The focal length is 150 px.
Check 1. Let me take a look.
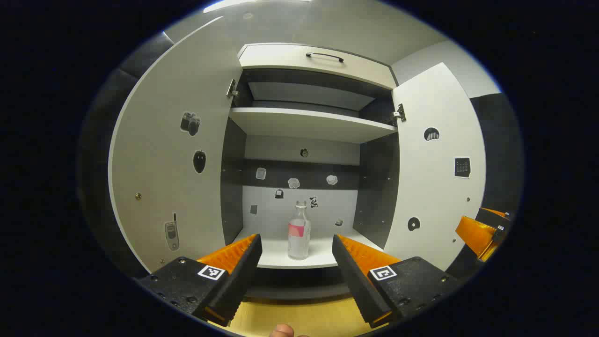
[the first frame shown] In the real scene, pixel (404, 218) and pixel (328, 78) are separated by 0.497 m, point to point.
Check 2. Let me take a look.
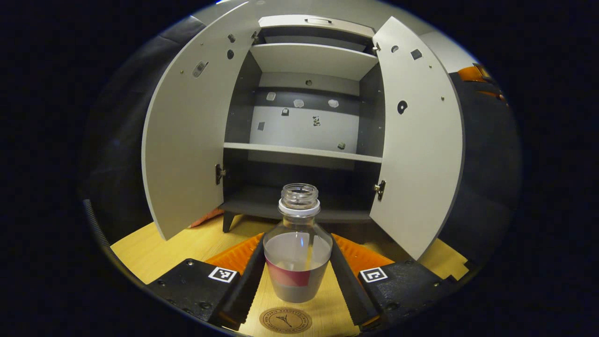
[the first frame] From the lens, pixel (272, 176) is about 0.566 m away.
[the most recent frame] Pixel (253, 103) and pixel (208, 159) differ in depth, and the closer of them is pixel (208, 159).
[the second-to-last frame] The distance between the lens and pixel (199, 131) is 0.195 m.
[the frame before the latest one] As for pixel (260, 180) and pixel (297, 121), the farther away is pixel (260, 180).
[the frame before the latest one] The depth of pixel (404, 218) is 0.304 m.
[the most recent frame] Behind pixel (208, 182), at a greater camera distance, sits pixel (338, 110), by 0.284 m.
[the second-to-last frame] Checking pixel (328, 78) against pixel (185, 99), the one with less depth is pixel (185, 99).
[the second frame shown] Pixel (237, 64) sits 0.312 m from the camera.
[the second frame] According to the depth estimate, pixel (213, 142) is 0.326 m from the camera.
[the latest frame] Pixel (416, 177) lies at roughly 0.229 m from the camera.
